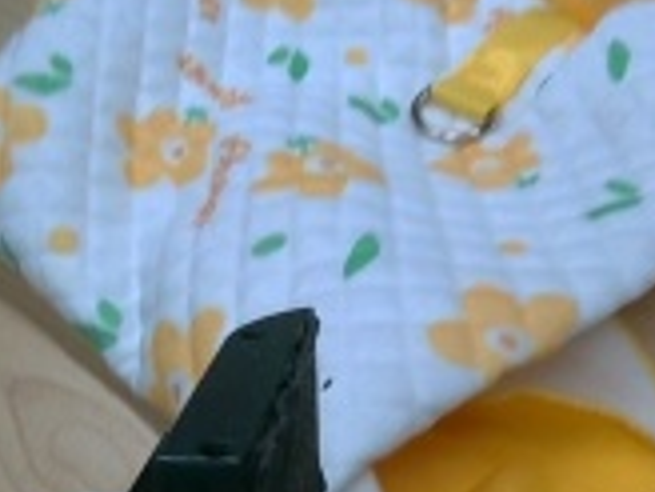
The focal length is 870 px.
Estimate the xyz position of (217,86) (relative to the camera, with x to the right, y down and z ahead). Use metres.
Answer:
(-0.029, -0.044, 0.249)

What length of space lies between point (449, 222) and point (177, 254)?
6.2 centimetres

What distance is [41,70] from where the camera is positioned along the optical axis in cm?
23.7

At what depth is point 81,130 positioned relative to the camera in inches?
9.12

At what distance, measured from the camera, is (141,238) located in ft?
0.708

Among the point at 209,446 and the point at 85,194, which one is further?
the point at 85,194

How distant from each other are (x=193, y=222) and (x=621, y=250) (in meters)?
0.097

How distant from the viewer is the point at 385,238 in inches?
7.36

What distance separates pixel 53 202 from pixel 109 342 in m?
0.040

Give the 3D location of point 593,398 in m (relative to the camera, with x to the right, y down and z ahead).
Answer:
(0.055, 0.031, 0.173)

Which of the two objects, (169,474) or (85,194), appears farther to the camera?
(85,194)

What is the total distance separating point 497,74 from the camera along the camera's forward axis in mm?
244

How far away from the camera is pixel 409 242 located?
0.615ft

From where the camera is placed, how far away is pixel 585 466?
0.537ft

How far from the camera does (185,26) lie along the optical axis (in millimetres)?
260

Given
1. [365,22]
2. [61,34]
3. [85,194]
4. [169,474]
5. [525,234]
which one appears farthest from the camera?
[365,22]

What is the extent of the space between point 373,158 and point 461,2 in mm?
77

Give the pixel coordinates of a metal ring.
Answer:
[449, 114]
